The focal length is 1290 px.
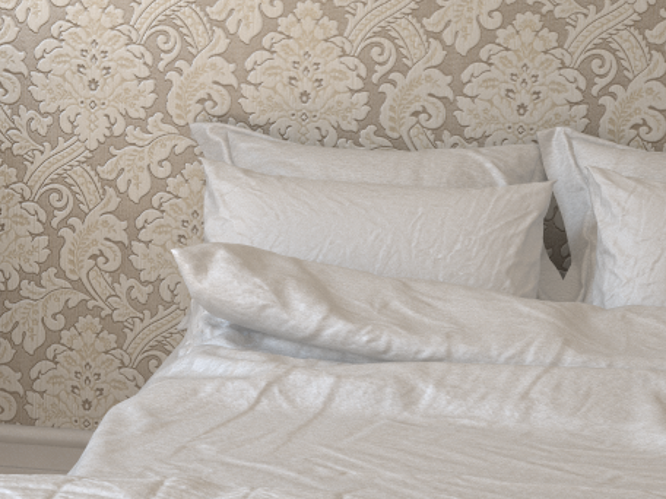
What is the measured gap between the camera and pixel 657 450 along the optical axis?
1.46 meters

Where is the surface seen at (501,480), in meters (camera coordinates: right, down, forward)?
(0.18, 0.24, 1.37)

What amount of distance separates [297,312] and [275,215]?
26cm

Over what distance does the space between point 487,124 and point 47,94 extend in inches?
30.2

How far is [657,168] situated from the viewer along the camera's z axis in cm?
201

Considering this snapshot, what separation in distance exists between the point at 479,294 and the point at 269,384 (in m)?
0.35

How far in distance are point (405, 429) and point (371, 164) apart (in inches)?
25.4

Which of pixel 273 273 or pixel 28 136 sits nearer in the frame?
pixel 273 273

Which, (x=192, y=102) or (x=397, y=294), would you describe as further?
(x=192, y=102)

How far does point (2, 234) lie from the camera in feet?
7.61

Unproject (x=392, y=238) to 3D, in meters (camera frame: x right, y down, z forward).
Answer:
(0.09, -0.02, 1.89)

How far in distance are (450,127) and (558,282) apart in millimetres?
339

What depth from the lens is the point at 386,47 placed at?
7.11 ft

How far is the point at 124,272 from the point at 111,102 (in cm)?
30

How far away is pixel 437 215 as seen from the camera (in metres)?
1.90

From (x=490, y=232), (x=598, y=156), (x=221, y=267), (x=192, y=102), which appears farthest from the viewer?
(x=192, y=102)

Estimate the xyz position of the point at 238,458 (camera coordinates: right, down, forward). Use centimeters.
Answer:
(-10, 22, 140)

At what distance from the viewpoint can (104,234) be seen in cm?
229

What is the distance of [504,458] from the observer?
1.43 meters

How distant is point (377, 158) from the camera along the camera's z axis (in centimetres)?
206

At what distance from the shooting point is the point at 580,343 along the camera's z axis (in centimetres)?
168

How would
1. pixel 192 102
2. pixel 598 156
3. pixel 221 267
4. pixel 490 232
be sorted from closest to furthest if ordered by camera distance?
pixel 221 267
pixel 490 232
pixel 598 156
pixel 192 102

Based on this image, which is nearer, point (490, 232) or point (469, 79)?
point (490, 232)
